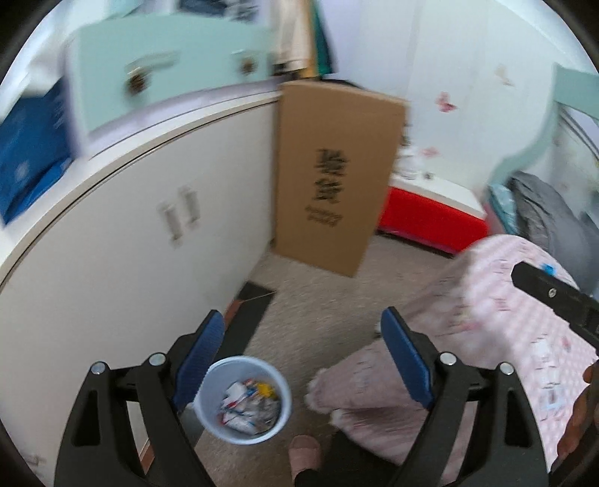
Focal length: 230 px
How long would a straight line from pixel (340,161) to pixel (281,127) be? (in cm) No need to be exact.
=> ~24 centimeters
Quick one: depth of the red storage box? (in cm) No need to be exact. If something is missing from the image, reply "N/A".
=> ~112 centimeters
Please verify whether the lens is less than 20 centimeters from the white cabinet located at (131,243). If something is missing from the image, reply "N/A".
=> No
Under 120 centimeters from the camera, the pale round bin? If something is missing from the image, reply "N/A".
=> Yes
